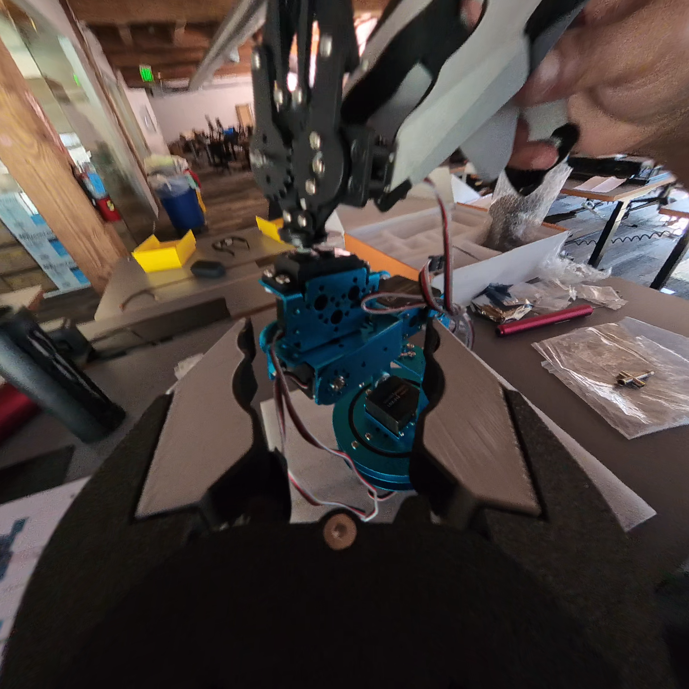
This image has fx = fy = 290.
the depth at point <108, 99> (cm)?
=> Looks like 496.5 centimetres.
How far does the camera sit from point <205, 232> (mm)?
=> 4570 millimetres, roughly.
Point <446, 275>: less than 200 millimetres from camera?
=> yes
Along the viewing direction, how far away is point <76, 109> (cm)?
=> 312.2 centimetres.
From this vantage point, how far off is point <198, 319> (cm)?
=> It's roughly 58.4 centimetres from the lens.
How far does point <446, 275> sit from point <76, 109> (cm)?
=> It's about 488.1 centimetres.
